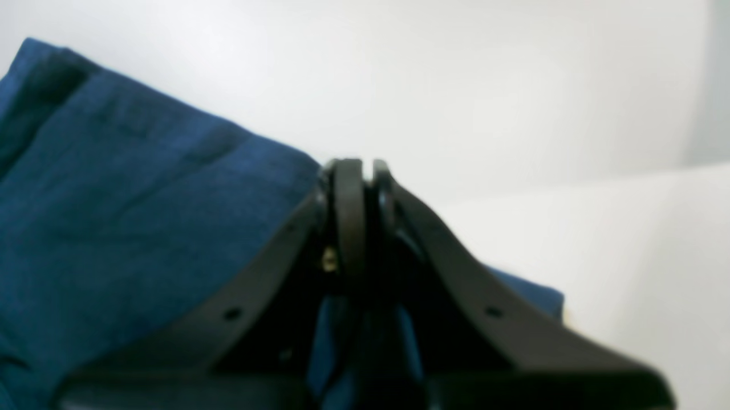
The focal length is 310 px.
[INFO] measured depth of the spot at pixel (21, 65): 12.1cm.
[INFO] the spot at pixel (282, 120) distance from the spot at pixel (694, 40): 15.9cm.
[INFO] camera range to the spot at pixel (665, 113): 11.6cm.
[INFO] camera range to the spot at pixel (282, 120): 12.0cm.
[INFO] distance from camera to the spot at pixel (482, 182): 11.8cm.
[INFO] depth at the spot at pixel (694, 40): 11.5cm.
